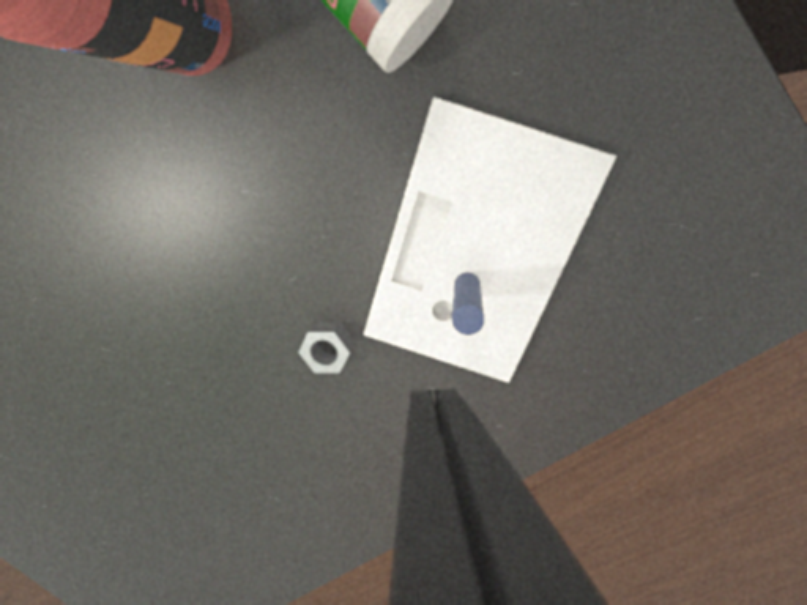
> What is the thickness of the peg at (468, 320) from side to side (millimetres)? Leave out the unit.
21
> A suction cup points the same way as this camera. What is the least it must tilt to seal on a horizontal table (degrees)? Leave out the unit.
23
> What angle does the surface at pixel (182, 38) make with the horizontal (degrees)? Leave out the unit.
90
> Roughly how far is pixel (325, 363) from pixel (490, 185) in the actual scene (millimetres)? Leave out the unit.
199
